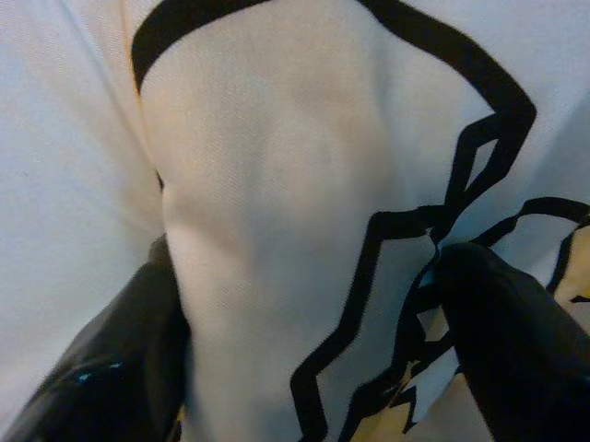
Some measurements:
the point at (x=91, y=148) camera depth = 9cm
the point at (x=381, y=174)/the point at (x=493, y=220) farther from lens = the point at (x=493, y=220)
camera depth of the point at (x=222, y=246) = 6cm
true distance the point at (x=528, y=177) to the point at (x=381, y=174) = 4cm
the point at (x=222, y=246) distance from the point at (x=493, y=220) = 7cm
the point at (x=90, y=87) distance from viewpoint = 8cm
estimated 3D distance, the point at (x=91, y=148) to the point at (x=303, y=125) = 6cm
